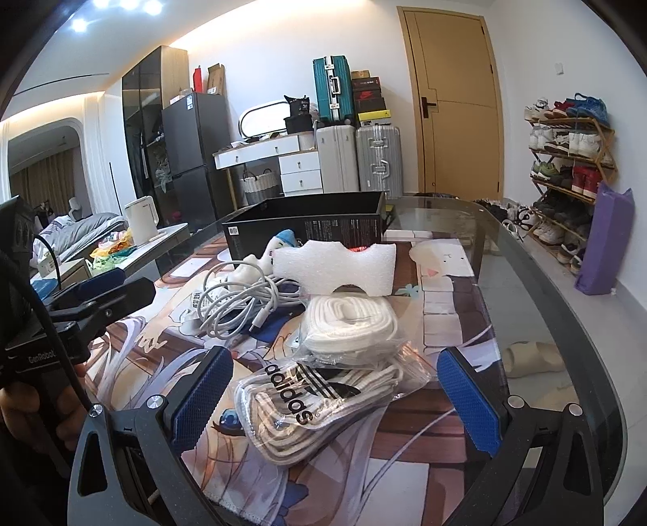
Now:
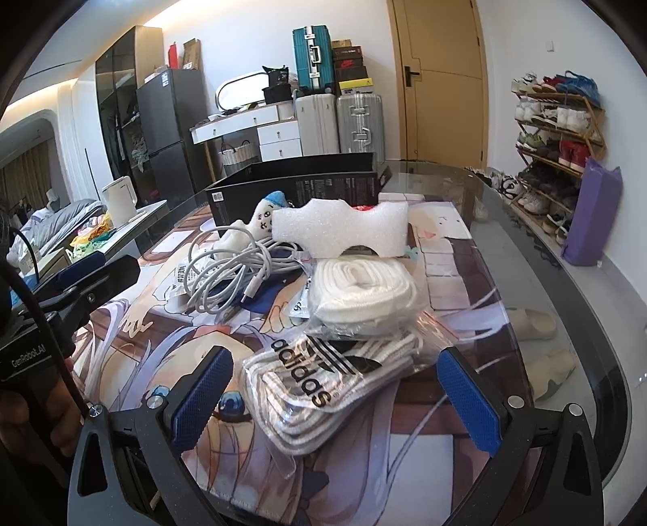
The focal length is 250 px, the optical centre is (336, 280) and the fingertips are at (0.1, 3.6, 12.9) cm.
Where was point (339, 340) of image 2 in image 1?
[324, 368]
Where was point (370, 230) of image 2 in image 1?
[360, 270]
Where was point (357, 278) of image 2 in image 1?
[345, 313]
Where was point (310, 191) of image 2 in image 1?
[318, 231]
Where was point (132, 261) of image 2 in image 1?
[148, 284]
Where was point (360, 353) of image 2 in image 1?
[343, 381]
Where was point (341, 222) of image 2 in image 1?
[334, 263]
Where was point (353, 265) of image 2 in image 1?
[343, 302]
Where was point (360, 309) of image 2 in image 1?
[342, 341]
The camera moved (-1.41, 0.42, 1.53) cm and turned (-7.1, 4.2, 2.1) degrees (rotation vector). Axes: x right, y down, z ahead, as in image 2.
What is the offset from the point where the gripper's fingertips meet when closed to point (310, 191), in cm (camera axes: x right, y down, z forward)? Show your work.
Same point in image 1: (318, 231)
Lens distortion: small
Corrected for the turn = (318, 231) rotated by (7.1, -4.2, -2.1) degrees = (296, 198)
Shift in x = 296 - 310 = -14 px
Pixels from centre = 296 - 336 = -40 px
Depth = (focal length * move right - pixels from centre * move ahead) / shift = (250 * (-1.41) - (-40) * 1.53) / (-14) = (-352.5 - (-61.2)) / (-14) = -291.3 / (-14) = 20.8 cm
Right of the camera ~ -2.2 cm
Down from the camera ~ -7.7 cm
Offset = (right, down, depth) - fingertips = (-2.2, -7.7, 20.8) - (0.1, 3.6, 12.9) = (-2.3, -11.3, 7.9) cm
Would closing now pinch that exact spot? no
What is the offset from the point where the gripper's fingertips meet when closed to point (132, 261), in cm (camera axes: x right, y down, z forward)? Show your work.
Same point in image 1: (148, 284)
Lens distortion: too large to triangulate
Estimated depth ~ 11.7 cm
Right of the camera ~ -12.8 cm
Down from the camera ~ -1.2 cm
Offset = (right, down, depth) - fingertips = (-12.8, -1.2, 11.7) - (0.1, 3.6, 12.9) = (-12.9, -4.8, -1.2) cm
Would closing now pinch that exact spot? no
